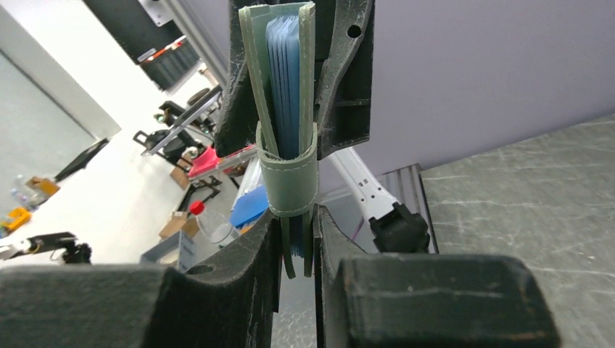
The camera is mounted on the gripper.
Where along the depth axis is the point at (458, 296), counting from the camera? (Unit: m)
0.032 metres.
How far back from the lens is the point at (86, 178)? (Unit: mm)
2458 millimetres.
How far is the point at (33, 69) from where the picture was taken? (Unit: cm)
262.3 centimetres.
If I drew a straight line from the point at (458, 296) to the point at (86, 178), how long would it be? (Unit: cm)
302.1 centimetres.
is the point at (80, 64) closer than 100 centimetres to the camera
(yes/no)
No.
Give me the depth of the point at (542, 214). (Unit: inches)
21.6 inches.
